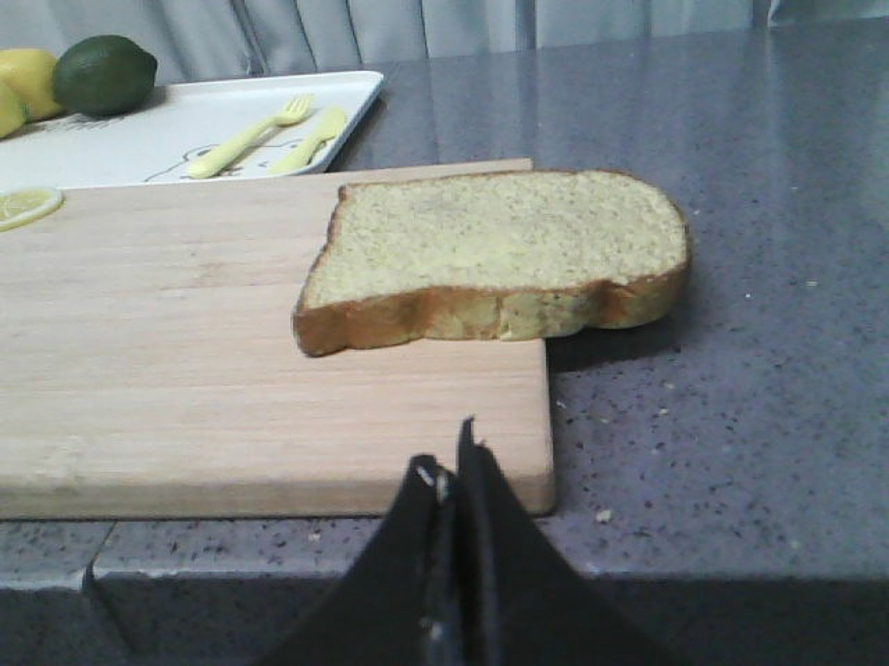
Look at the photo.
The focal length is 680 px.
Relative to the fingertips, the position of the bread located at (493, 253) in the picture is higher.
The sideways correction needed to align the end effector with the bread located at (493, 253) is 1.6 cm to the right.
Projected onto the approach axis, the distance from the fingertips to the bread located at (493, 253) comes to 14.8 cm.
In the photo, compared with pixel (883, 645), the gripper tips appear higher.
